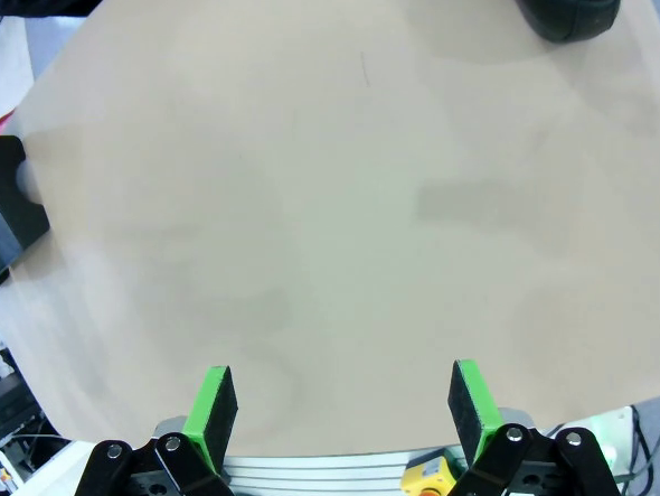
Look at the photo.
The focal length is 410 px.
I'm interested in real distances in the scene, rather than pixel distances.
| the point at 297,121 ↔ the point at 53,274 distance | 479 mm. |
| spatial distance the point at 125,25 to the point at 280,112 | 224 mm. |
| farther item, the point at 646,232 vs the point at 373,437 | The point at 373,437. |
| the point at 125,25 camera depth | 357 mm. |
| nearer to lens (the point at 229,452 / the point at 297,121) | The point at 297,121. |
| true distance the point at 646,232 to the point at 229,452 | 545 mm. |
